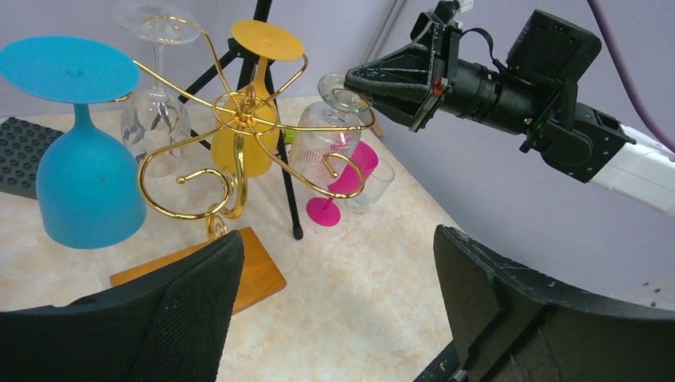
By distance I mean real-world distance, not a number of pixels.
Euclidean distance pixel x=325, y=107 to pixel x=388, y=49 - 692 mm.
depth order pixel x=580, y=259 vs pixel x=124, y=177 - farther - Pixel x=580, y=259.
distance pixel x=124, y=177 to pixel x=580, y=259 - 861 mm.
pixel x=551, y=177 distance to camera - 752 mm.
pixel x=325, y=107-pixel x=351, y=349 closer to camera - Pixel x=325, y=107.
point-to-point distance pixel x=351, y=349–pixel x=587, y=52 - 483 mm.
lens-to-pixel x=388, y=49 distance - 962 mm.
